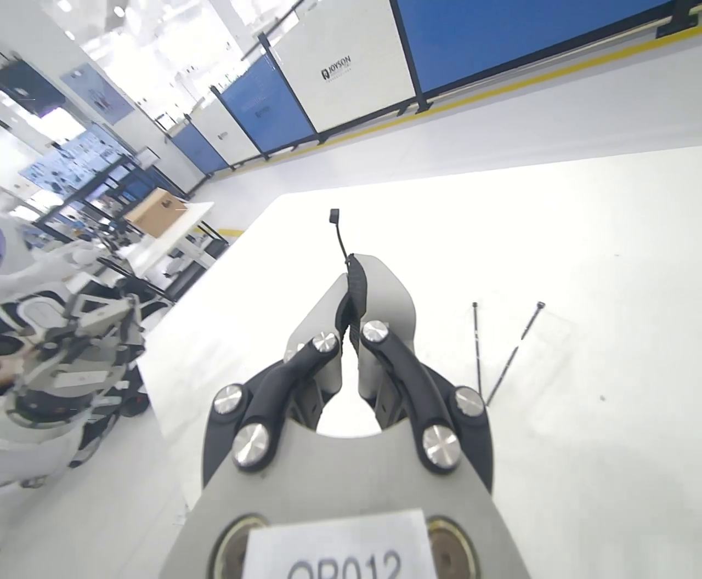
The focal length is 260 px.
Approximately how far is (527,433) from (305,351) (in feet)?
0.678

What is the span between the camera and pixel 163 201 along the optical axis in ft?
4.959

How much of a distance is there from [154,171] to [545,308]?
4.859 m

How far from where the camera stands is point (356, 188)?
1.832 ft

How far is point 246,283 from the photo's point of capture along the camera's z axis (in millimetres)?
532

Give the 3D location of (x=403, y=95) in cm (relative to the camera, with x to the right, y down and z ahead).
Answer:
(39.7, -150.1, 205.6)

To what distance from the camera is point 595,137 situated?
1101 millimetres

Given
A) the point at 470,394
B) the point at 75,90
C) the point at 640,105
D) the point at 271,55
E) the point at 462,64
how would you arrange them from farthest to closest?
the point at 75,90 > the point at 271,55 > the point at 462,64 > the point at 640,105 > the point at 470,394

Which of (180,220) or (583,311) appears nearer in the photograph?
(583,311)

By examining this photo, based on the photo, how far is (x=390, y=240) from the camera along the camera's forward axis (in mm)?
397

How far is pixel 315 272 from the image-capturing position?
44.1 centimetres

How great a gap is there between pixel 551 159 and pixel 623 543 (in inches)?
56.63

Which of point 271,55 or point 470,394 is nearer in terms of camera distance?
point 470,394

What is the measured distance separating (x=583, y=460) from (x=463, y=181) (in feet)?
1.178

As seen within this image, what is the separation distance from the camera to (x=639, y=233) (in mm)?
233

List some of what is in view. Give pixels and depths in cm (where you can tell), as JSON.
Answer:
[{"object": "black zip tie", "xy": [339, 239]}, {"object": "white table", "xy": [548, 220], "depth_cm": 28.4}]

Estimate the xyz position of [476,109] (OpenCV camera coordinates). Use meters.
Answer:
(0.799, -1.101, 1.643)

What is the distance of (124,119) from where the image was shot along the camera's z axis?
10.880ft
